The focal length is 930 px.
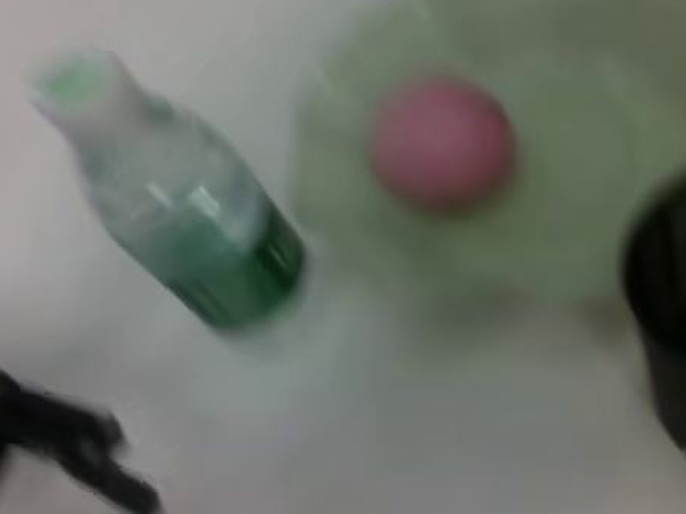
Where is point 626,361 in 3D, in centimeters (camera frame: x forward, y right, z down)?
(37.5, 11.6, 4.3)

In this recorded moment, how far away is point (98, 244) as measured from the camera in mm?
516

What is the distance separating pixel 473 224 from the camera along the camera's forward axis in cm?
43.2

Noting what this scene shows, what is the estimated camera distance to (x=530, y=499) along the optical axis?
1.185 feet

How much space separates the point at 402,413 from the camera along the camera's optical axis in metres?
0.399

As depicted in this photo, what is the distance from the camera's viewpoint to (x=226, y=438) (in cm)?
42.4

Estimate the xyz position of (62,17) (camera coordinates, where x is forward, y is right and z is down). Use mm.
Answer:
(646, -191, -164)

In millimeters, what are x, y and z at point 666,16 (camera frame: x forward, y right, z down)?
(416, 148, -110)

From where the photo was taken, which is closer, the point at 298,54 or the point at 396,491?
the point at 396,491

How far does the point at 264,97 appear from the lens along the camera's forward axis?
1.753ft

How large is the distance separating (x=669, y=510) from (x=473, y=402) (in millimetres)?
88

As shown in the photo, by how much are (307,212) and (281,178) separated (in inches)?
3.54

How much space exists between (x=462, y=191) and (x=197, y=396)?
6.15 inches

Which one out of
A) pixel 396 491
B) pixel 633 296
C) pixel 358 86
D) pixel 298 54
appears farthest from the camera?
pixel 298 54

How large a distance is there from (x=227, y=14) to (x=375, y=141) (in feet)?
0.696

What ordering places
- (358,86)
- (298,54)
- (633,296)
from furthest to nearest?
(298,54) → (358,86) → (633,296)

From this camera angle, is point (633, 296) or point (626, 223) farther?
point (626, 223)

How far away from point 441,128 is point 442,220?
0.172ft

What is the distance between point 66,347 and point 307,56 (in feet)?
0.687

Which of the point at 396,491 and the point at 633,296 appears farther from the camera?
the point at 396,491

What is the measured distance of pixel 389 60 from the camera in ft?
1.510

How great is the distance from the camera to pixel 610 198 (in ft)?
1.352

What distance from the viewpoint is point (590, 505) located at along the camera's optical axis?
0.352 meters
